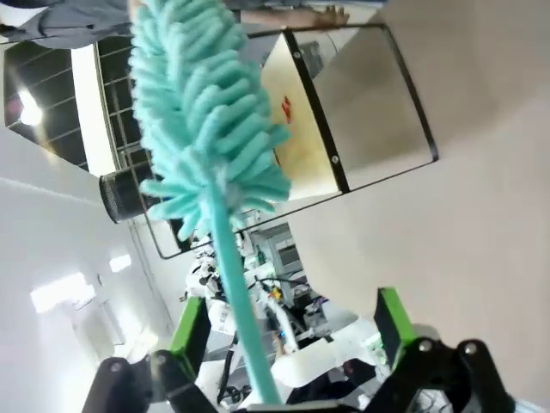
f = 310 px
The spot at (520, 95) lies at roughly 0.218 m from the camera.
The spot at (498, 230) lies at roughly 0.301 m from the camera.
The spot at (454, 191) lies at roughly 0.357 m from the camera.
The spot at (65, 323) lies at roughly 2.085 m from the camera.
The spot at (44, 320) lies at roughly 1.788 m from the camera.
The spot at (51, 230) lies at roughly 2.438 m from the camera.
